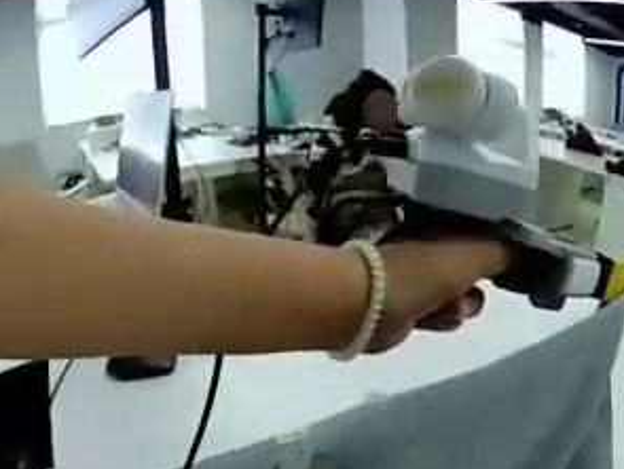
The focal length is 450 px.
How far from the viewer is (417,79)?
20.6 centimetres

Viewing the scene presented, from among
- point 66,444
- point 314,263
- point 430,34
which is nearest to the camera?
point 314,263

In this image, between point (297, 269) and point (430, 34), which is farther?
point (430, 34)

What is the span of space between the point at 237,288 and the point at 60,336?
6.8cm

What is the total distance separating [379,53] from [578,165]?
2.724 m

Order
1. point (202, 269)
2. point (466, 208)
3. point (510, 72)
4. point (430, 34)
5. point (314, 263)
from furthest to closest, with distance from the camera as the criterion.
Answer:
point (510, 72)
point (430, 34)
point (466, 208)
point (314, 263)
point (202, 269)

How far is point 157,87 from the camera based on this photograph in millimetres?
862

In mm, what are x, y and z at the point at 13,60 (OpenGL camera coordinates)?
(-3112, 2034, -3800)

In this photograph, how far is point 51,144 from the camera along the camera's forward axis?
4.210 metres

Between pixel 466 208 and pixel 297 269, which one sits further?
pixel 466 208

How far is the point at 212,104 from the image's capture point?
486.9cm

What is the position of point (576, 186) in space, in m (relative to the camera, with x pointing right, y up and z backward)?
(2.421, 0.505, -3.574)

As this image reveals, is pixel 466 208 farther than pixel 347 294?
Yes

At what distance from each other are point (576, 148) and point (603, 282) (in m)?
3.806

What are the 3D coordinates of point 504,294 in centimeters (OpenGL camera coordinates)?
(36.7, -10.4, -78.9)

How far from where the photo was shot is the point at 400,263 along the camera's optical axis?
0.199 metres

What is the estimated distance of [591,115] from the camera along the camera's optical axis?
6003 mm

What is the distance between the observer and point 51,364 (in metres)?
0.557

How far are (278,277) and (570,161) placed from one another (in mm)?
3223

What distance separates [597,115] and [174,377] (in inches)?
301.52

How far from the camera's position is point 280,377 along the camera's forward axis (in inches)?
21.97

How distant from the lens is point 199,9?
14.915ft

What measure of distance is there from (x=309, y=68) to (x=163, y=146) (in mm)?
4671
